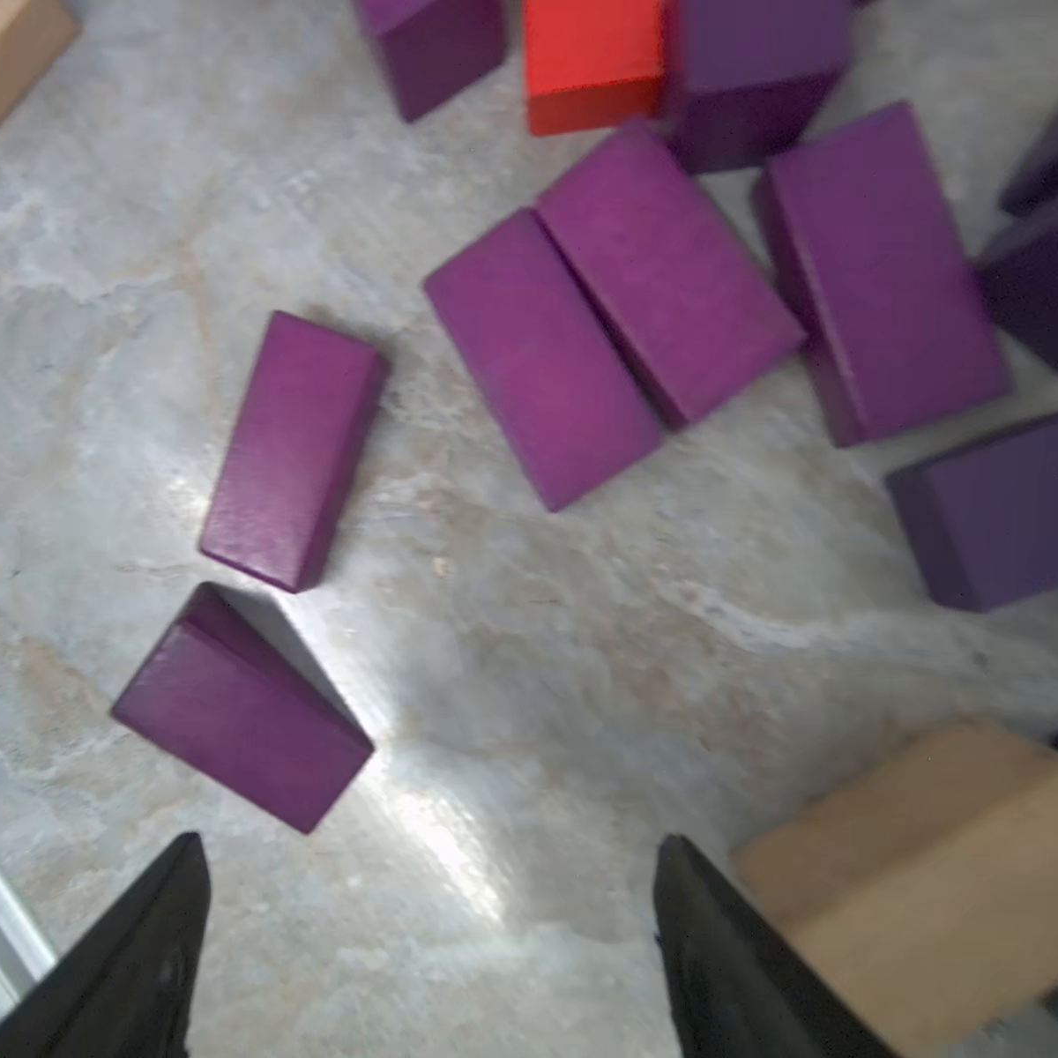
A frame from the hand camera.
The estimated length of the purple cube near (703, 324) is 0.061 meters.
From the orange block near (591, 41) to the yellow block near (967, 879) it is 0.185 meters.
